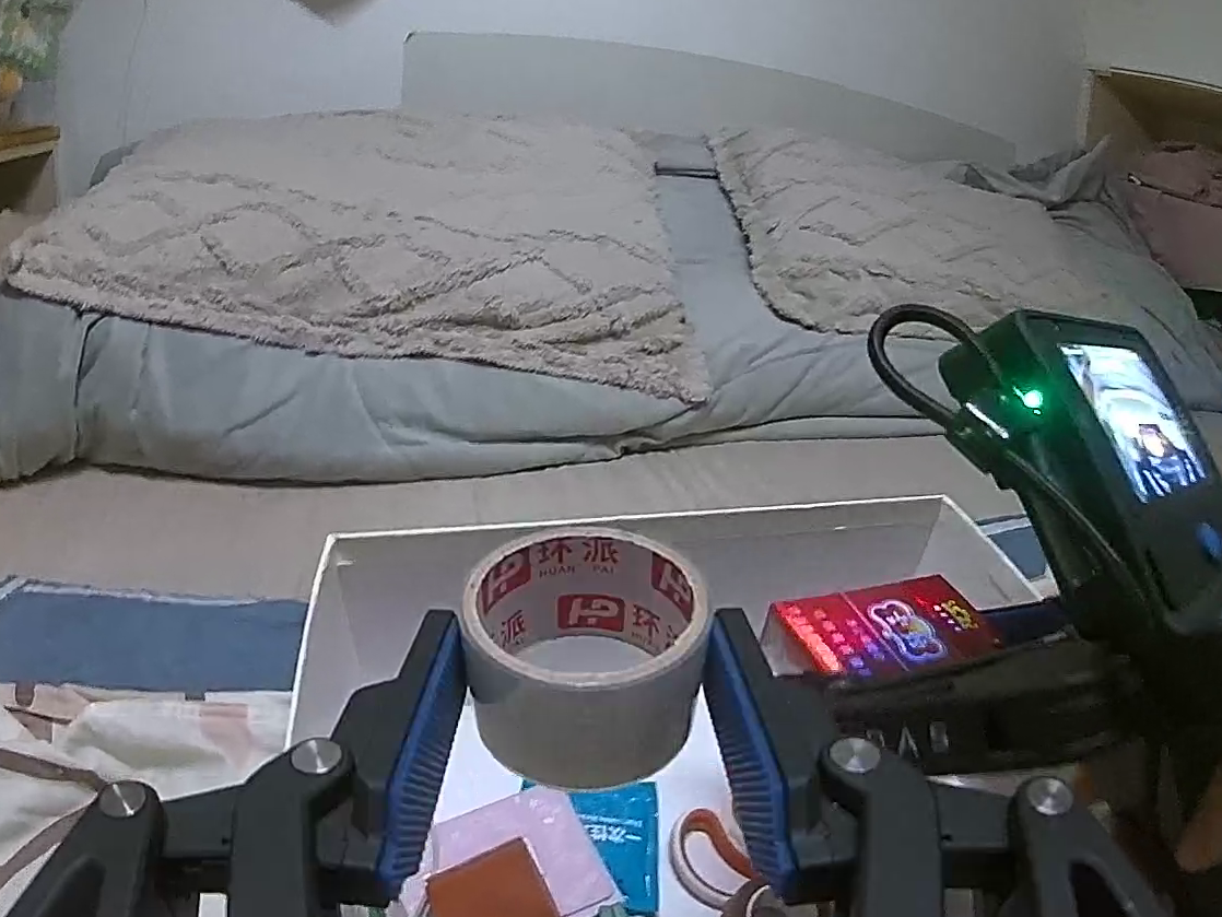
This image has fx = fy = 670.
On the screen, to get to the blue packet, which vertical direction does the white box at (367, 585) need to take?
1) down
2) up
-> 1
Which horizontal direction in the frame leads the white box at (367, 585) to the blue packet?
1) right
2) left
-> 1
To reach the white box at (367, 585), which is stationary, would the grey tape roll move closer to the camera or farther from the camera?
1) closer
2) farther
-> 2
Consider the white box at (367, 585). Is the grey tape roll to its right or its left in the image?
1) right
2) left
-> 1
